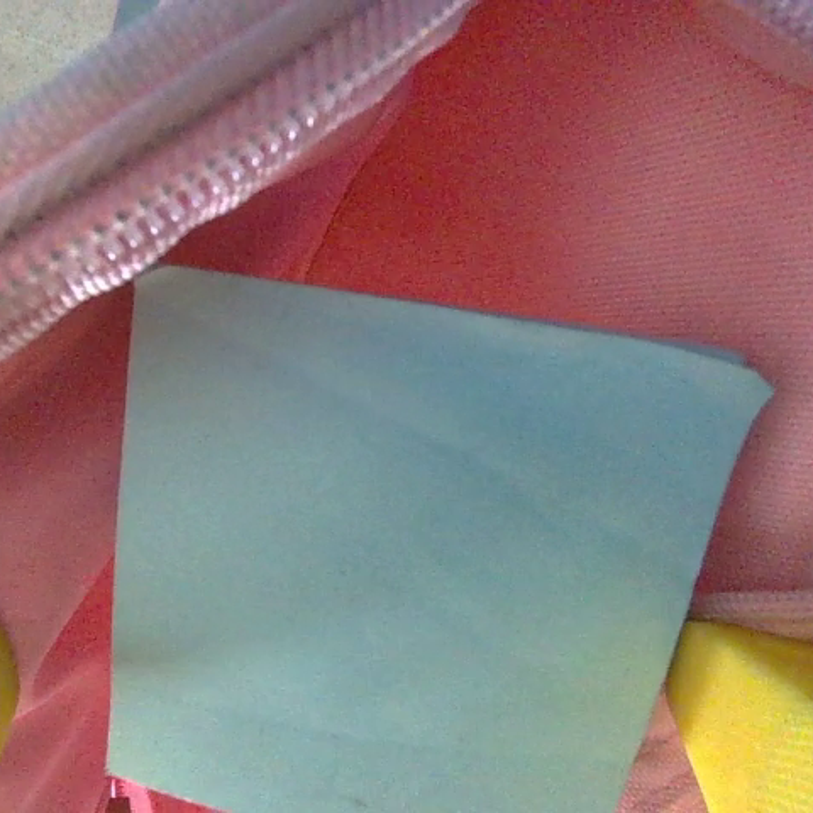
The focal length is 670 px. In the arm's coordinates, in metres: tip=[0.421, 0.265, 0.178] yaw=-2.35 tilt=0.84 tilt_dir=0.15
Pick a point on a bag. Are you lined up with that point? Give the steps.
Bag: pixel (629, 168)
Going straight down, the gripper lands at: (339, 659)
Gap right in the picture: about 0.035 m
Gap up in the picture: about 0.064 m
Picture right, in the arm's axes = (cos(yaw), sin(yaw)) = (cos(-2.35), sin(-2.35)) = (-0.703, -0.711)
Picture up, in the arm's axes = (-sin(yaw), cos(yaw)) = (0.711, -0.703)
Move = gap right * picture right + gap up * picture up = 0.035 * (-0.703, -0.711) + 0.064 * (0.711, -0.703) = (0.021, -0.070) m
Target = tip + move = (0.421, 0.265) + (0.021, -0.070) = (0.442, 0.195) m
Length of the move = sqrt(0.021^2 + (-0.070)^2) = 0.073 m
Lined up (within 0.02 m)? 0.073 >= 0.02, so no
